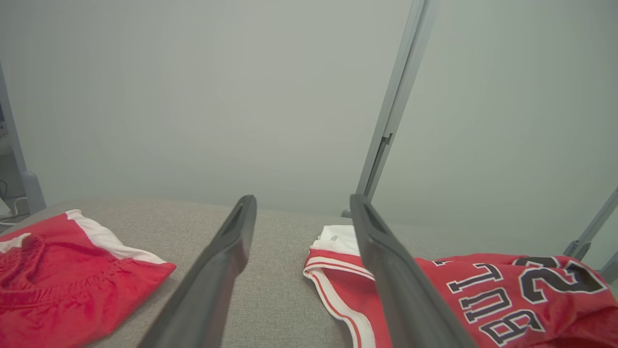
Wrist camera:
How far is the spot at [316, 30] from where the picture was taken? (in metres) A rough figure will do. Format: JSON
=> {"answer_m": 0.56}
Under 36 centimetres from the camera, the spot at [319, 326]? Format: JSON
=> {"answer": true}
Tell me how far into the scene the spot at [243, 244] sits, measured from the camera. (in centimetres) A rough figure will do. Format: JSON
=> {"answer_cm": 8}
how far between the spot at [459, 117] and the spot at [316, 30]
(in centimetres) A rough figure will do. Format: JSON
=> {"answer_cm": 48}
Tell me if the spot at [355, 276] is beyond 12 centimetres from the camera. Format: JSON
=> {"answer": true}
